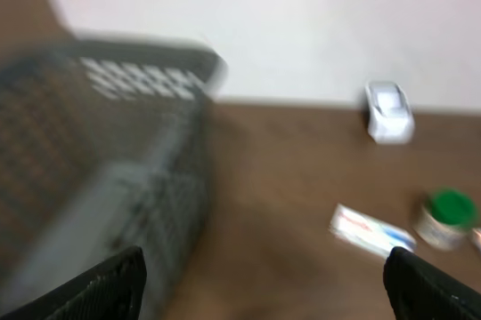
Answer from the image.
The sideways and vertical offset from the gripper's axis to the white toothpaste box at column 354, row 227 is 6.2 inches right and 9.8 inches down.
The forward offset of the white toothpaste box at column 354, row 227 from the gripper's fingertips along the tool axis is 12.7 inches.
